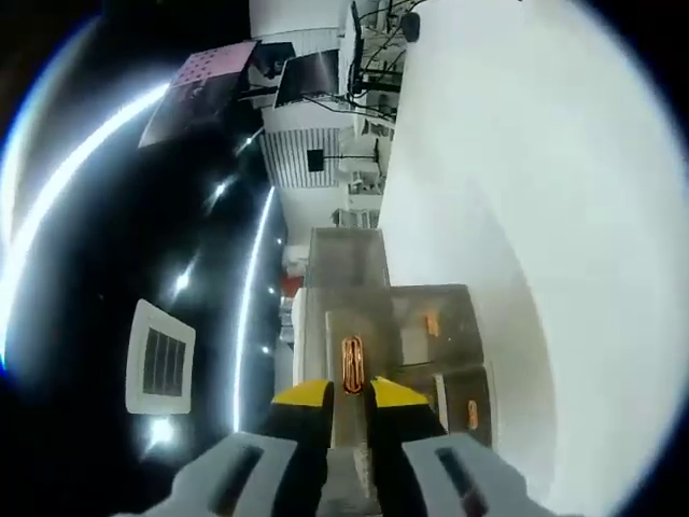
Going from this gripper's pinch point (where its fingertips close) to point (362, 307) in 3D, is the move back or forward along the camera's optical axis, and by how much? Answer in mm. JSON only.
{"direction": "forward", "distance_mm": 31}

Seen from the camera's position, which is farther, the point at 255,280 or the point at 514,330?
the point at 255,280

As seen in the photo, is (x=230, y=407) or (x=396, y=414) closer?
(x=396, y=414)

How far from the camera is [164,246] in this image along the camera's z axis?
188.8 centimetres

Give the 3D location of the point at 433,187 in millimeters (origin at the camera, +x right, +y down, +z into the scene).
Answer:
(158, -159, 386)

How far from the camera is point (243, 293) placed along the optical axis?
376.1 cm

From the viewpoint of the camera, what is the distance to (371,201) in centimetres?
390.4

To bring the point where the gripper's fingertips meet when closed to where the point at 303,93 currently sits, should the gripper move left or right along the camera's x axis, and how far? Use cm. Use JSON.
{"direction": "left", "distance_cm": 14.6}

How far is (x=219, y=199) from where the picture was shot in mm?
3007

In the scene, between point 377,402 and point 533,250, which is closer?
point 377,402

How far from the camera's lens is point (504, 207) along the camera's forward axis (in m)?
0.20

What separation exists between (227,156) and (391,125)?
9.282ft

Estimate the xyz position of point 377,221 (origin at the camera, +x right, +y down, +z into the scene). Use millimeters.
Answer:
(491, -897, 3881)

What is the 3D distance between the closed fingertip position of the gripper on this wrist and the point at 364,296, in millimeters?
50

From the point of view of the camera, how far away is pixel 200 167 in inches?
95.18

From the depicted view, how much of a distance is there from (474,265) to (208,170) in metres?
3.56

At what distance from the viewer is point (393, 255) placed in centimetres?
72.2

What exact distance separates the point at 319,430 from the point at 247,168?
474.0cm

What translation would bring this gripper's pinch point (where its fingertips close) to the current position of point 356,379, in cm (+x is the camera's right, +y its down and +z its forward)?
(0.7, 0.7, -1.2)

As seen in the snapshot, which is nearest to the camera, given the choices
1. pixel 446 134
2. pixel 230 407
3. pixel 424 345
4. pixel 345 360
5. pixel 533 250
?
pixel 345 360

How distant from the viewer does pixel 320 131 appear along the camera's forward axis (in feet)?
13.40

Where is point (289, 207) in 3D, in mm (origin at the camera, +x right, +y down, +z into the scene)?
(-1495, -1622, 5343)

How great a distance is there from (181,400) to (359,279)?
94.73 inches

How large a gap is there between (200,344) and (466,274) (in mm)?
3198

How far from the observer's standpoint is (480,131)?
21.2 cm

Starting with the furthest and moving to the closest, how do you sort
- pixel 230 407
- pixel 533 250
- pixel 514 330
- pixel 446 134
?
pixel 230 407
pixel 446 134
pixel 514 330
pixel 533 250

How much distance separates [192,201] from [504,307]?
127.82 inches
